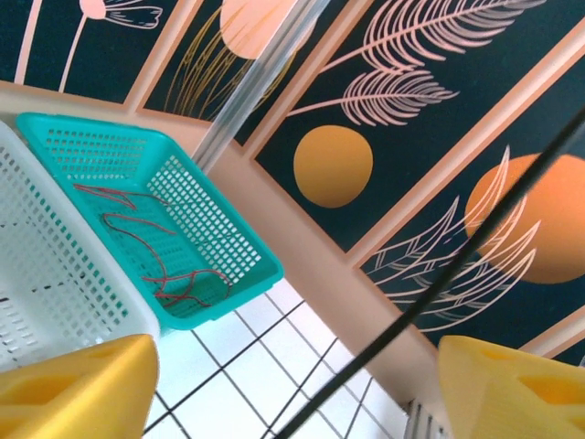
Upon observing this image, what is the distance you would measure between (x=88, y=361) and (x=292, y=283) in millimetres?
784

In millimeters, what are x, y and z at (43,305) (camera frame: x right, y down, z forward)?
(-265, 90, 383)

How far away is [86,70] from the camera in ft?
1.725

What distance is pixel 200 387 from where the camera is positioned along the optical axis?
454 millimetres

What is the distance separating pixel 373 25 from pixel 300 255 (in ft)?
1.647

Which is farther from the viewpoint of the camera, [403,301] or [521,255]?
[403,301]

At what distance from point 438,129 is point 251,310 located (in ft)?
1.577

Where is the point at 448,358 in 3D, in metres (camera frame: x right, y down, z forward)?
(0.038, 0.033, 0.087)

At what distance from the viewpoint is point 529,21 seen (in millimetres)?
599

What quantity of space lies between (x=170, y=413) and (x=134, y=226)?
29.7cm

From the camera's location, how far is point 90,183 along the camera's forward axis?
583mm

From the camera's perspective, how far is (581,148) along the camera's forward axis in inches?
23.29

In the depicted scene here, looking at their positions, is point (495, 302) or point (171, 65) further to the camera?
point (495, 302)

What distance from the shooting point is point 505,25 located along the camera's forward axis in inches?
24.14

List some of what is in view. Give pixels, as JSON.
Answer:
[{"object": "black cable", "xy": [430, 293]}]

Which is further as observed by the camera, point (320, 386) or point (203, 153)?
point (203, 153)

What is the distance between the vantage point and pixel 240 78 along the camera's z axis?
79.2 cm

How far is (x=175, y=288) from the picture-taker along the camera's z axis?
541mm
